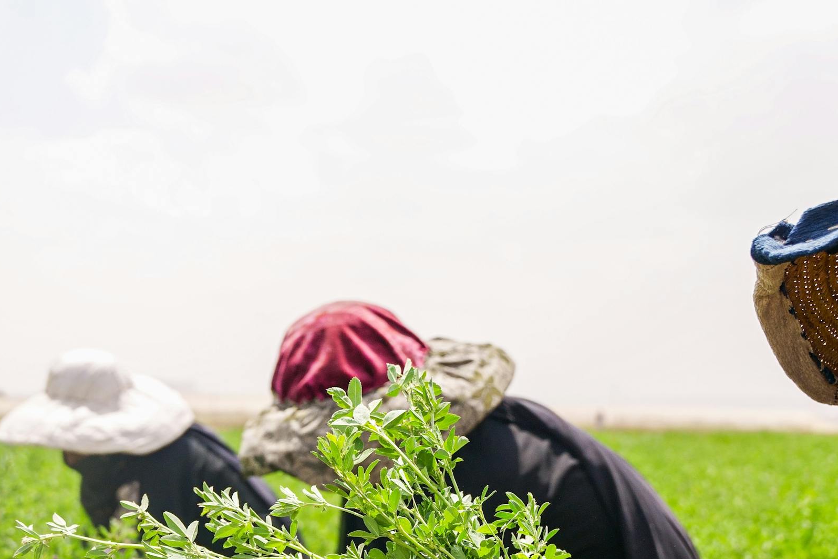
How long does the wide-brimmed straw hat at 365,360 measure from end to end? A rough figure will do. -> about 0.3 metres
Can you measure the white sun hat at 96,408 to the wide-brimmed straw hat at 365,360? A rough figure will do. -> about 1.3 metres
